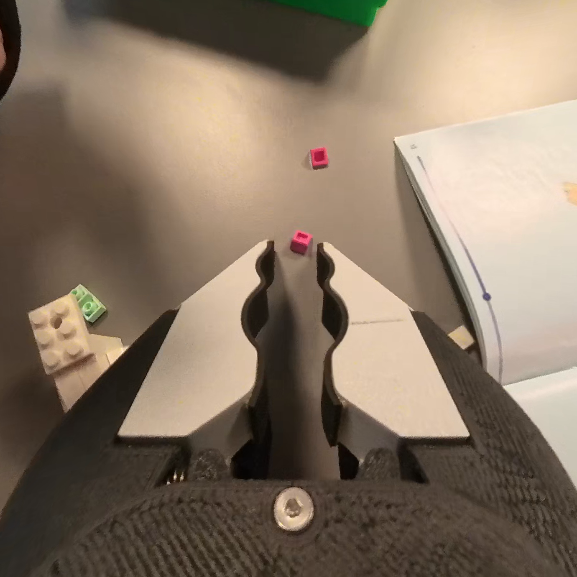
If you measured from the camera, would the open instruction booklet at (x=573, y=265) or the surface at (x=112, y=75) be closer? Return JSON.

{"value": "open instruction booklet at (x=573, y=265)"}

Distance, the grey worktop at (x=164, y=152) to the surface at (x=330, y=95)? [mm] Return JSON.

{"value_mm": 92}

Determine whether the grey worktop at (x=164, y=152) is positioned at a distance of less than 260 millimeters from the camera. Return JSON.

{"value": true}

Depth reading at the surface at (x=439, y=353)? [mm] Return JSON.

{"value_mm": 81}

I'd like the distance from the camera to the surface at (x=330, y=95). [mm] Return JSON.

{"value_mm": 174}

